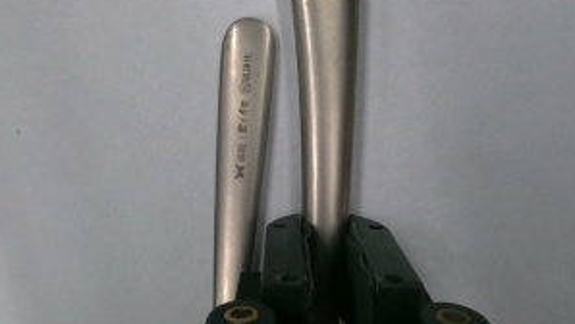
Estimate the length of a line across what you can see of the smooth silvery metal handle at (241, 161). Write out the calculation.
Real size ≈ 1.2 cm
Opposite edges: (216, 160), (262, 162)
Size in the image = √((262 − 216)² + (162 − 160)²) = 46 px
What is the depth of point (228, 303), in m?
0.07
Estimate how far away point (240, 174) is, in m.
0.10
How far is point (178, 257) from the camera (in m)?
0.11
